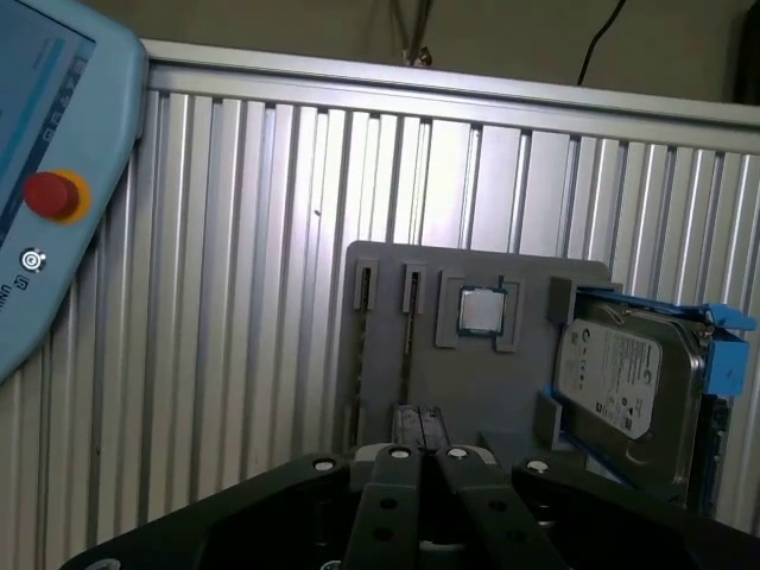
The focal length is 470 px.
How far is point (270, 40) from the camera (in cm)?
103.5
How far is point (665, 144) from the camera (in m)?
0.371
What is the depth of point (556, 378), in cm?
36.5
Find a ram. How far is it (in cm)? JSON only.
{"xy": [406, 343], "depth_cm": 36.2}
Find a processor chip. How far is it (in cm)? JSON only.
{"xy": [479, 310], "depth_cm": 35.5}
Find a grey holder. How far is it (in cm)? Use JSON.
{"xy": [475, 393], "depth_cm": 37.3}
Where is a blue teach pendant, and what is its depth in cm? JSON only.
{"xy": [40, 179], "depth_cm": 30.2}
